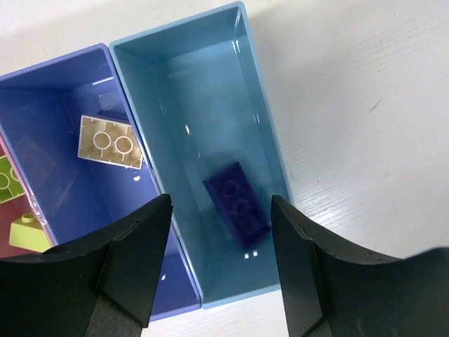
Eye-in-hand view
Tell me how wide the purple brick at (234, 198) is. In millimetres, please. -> Best guess: 30 millimetres.
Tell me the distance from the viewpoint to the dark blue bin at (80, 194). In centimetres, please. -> 20.3 centimetres, roughly.
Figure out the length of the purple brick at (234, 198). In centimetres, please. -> I'd put the purple brick at (234, 198) at 6.4 centimetres.
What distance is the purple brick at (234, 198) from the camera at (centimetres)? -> Its depth is about 21.8 centimetres.
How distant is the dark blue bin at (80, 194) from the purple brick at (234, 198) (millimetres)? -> Roughly 116 millimetres in a straight line.
